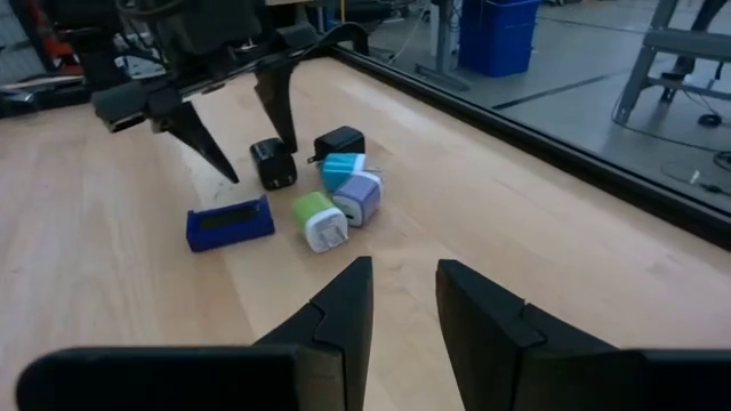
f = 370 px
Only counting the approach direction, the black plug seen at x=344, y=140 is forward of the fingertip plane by 247 millimetres.
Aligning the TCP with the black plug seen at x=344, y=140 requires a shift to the left.
